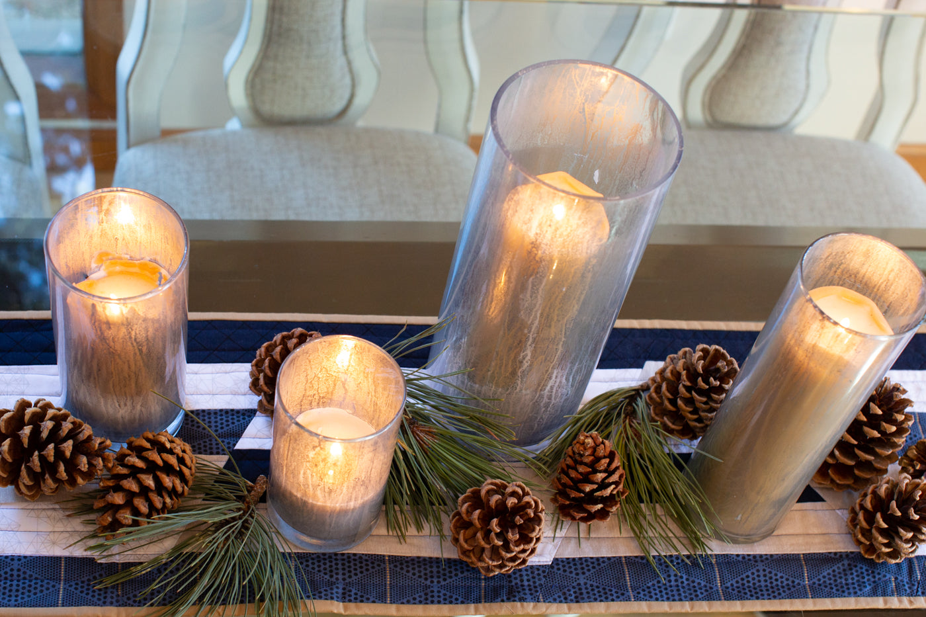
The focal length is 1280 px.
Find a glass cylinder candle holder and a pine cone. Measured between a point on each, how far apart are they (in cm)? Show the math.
Glass cylinder candle holder: at (553, 235), depth ≈ 68.7 cm
Pine cone: at (868, 440), depth ≈ 79.6 cm
Offset in the image plane ≈ 23.7 cm
Depth offset = 79.6 - 68.7 = 10.9 cm
Total distance = √(offset in the image plane² + depth offset²) = √(23.7² + 10.9²) = 26.1 cm
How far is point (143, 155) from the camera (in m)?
1.101
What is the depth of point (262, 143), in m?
1.134
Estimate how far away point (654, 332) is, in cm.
92.1
